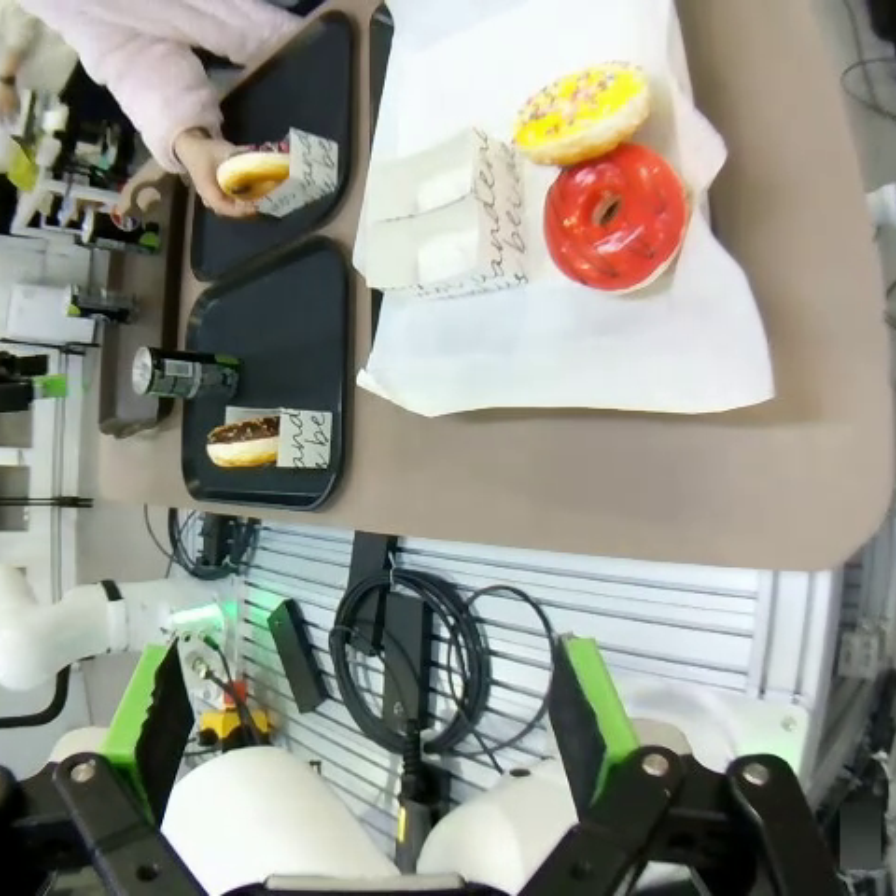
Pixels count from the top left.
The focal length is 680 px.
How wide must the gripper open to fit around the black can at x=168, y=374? Something like 5.3 cm.
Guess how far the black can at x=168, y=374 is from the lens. Close to 69.3 cm.
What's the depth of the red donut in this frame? Approximately 35.7 cm.
